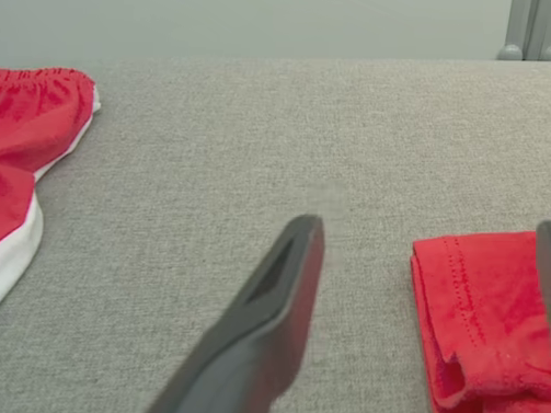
Question: Which object has the greater depth, point 414,408 or point 360,80?
Answer: Point 360,80.

Question: Tell me which of point 358,273 and point 254,172 sits nearer to the lens.
Answer: Point 358,273.

Question: How far is point 260,66 from where the picture was taken?
Answer: 412 mm.

Question: Order point 381,348 and point 492,105 by distance to the camera: which is closest?
Answer: Point 381,348.

Question: Checking: how far is point 492,105 from point 254,172?
Answer: 164 mm.

Question: How far from point 414,408 is point 360,80?
Answer: 263 mm.

